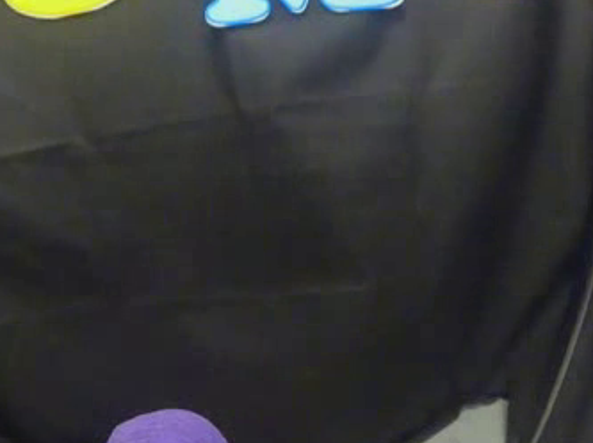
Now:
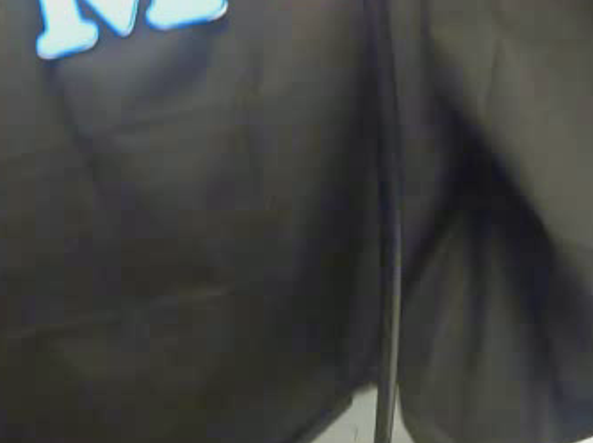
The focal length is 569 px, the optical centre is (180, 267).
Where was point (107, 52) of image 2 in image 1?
[277, 28]
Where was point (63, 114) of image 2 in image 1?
[225, 86]
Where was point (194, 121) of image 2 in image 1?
[360, 110]
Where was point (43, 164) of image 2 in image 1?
[201, 135]
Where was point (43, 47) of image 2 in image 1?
[213, 15]
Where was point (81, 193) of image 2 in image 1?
[235, 168]
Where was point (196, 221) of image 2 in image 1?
[347, 212]
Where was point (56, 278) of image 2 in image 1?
[196, 251]
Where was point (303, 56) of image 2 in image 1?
[476, 58]
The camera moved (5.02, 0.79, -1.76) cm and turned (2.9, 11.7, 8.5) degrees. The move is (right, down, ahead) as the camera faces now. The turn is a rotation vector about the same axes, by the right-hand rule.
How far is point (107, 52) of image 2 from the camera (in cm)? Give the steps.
In image 1: (277, 28)
Lens distortion: too large to triangulate
Depth by eye ≈ 97.3 cm
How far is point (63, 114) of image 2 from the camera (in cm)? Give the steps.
In image 1: (225, 86)
Lens distortion: too large to triangulate
Depth by eye ≈ 99.6 cm
